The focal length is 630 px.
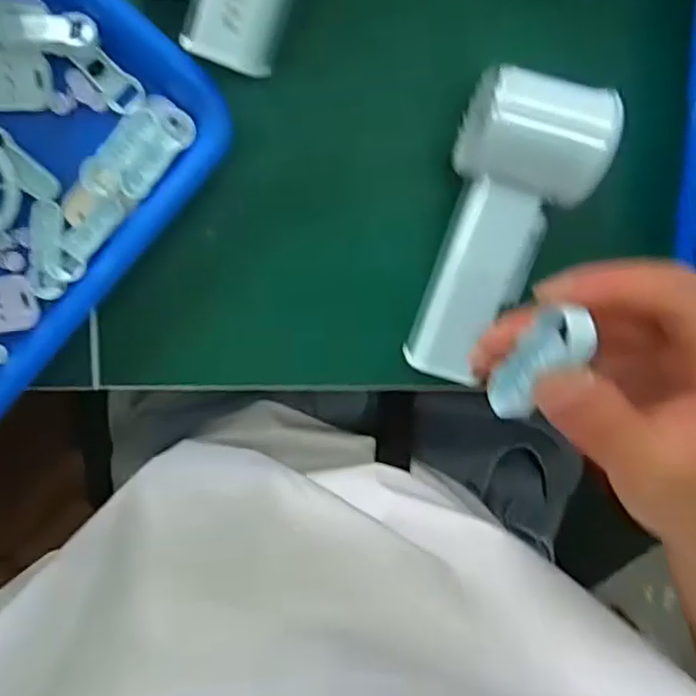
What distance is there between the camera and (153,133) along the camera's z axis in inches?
11.84

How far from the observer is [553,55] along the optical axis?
1.173 ft

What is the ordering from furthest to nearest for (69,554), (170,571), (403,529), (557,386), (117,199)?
(403,529), (117,199), (170,571), (69,554), (557,386)

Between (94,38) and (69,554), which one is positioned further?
(94,38)

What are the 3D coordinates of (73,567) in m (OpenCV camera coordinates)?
(-0.110, 0.086, 0.247)

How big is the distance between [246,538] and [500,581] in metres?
0.126

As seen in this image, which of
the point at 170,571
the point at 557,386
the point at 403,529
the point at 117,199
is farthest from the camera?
the point at 403,529

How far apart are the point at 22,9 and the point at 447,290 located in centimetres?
25.6

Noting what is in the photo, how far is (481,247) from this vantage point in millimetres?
312

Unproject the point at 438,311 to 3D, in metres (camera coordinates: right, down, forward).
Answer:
(0.044, -0.020, 0.323)

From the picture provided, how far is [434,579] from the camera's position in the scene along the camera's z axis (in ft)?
1.063

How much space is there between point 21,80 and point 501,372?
0.885ft

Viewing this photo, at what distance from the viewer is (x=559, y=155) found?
288 millimetres

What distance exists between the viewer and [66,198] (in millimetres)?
311

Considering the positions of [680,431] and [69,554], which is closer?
[680,431]

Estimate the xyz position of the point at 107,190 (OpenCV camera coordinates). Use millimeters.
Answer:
(-124, -81, 305)

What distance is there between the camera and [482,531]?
1.184 ft

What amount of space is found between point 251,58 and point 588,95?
152 mm

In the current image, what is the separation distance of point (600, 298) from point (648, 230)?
7.72 inches

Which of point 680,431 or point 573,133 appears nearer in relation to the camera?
point 680,431

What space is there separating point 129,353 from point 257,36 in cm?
18.6

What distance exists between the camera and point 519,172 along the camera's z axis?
0.296 metres

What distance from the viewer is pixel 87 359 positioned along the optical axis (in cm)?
33.8
